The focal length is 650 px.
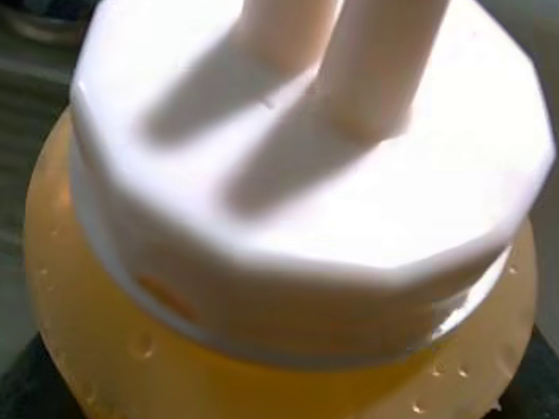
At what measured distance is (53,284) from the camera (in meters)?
0.059

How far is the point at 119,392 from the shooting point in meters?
0.057

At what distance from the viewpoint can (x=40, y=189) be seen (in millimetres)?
63

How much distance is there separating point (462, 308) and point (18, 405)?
0.042 metres

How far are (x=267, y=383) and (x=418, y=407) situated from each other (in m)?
0.014

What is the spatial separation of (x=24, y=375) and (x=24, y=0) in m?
0.446

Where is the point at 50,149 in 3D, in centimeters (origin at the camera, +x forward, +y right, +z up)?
(6.5, -2.4, 0.6)

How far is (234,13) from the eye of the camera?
62 millimetres

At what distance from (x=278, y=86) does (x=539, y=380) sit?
39 mm

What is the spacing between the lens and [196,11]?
0.203ft

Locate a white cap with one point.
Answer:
[310,151]

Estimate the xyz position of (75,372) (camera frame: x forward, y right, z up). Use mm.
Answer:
(59, -19, -15)

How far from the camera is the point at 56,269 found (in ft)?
0.193

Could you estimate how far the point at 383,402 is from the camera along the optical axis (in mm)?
58

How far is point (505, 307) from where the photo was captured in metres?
0.063
